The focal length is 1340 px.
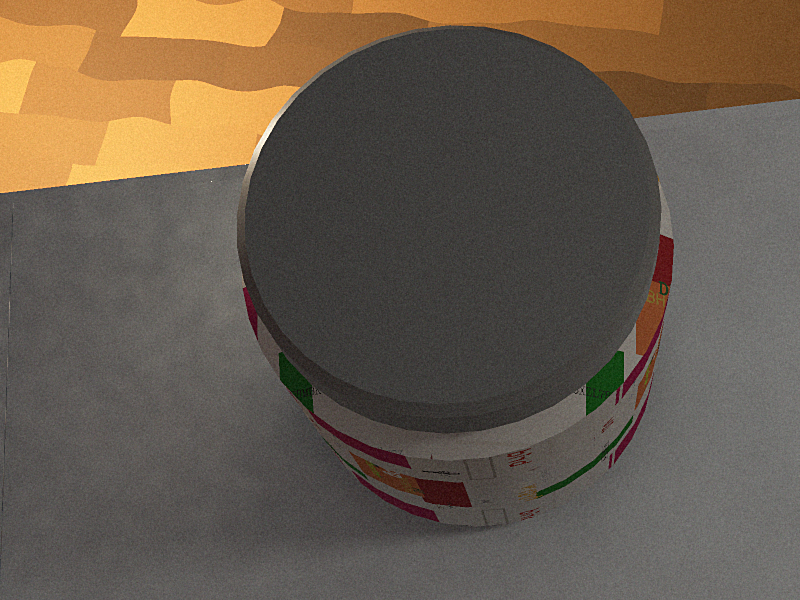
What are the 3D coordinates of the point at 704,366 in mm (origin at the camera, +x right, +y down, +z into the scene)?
(74, 16, 325)

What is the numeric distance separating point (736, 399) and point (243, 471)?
12.1 centimetres

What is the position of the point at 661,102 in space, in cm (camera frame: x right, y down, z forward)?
(16.7, -12.6, 85.3)

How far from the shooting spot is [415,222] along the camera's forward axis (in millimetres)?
243

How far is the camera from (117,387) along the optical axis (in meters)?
0.342

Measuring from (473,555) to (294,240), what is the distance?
0.352 ft

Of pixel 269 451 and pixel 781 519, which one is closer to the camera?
pixel 781 519

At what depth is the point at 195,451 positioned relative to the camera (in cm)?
33.3

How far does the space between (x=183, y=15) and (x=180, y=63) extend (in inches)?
1.48

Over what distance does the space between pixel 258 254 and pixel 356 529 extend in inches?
3.98

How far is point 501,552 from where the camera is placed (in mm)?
316

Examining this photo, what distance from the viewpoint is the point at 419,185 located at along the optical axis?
24.6 centimetres

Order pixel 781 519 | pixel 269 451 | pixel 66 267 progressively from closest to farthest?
pixel 781 519
pixel 269 451
pixel 66 267

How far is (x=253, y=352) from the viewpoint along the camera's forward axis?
34.0 centimetres

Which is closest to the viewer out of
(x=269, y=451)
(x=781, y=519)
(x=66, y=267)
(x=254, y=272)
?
(x=254, y=272)

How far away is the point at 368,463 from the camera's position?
0.273m

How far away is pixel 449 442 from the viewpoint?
246 mm

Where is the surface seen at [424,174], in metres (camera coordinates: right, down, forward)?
(0.005, -0.023, 0.246)

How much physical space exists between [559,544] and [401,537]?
0.038 m

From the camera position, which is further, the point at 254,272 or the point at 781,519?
the point at 781,519

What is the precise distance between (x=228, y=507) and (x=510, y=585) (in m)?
0.071

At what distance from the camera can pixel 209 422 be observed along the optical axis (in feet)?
1.101

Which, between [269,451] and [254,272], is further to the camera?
[269,451]
